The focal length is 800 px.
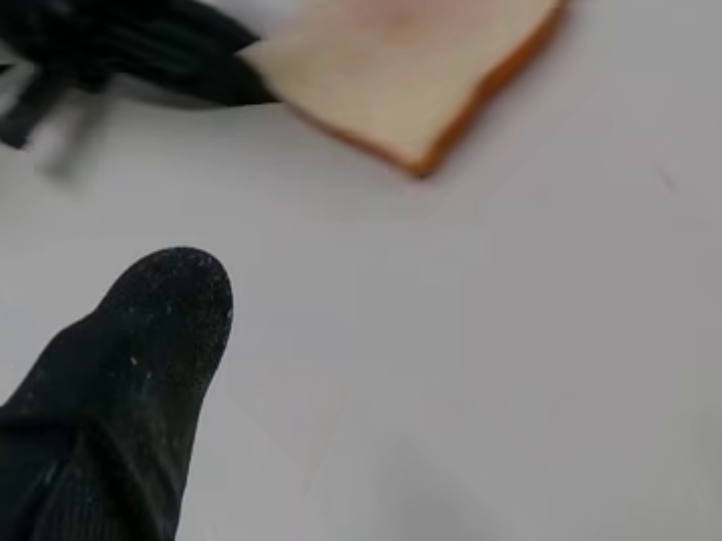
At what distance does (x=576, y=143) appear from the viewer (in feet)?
0.840

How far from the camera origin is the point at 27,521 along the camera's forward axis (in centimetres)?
6.1

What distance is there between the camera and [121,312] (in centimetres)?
8.4

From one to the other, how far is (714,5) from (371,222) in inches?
6.28

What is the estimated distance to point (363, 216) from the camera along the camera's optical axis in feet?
0.839

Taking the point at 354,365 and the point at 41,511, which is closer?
the point at 41,511

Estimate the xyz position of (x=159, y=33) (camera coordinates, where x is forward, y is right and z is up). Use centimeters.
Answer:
(30.1, -7.6, 9.1)

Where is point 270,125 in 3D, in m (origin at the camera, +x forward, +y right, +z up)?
(0.291, -0.033, 0.054)

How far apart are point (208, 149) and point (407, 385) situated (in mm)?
127

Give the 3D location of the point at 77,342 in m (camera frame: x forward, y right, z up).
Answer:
(0.079, -0.027, -0.007)

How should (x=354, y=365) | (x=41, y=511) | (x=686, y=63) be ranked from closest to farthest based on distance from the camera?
(x=41, y=511), (x=354, y=365), (x=686, y=63)

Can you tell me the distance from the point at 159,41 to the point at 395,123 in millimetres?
99

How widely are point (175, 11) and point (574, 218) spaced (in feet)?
0.575

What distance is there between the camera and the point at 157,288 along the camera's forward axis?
9.1 centimetres

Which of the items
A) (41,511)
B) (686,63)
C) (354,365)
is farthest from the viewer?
(686,63)

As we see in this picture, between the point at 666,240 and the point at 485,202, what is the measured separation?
2.22 inches

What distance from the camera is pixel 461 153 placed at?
10.39 inches

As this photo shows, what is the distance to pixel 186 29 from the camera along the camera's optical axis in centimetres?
30.3

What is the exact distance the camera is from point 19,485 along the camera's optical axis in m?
0.063

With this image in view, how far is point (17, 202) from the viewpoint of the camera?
11.71 inches

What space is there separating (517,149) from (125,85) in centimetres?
16.3

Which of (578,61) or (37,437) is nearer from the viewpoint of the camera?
(37,437)
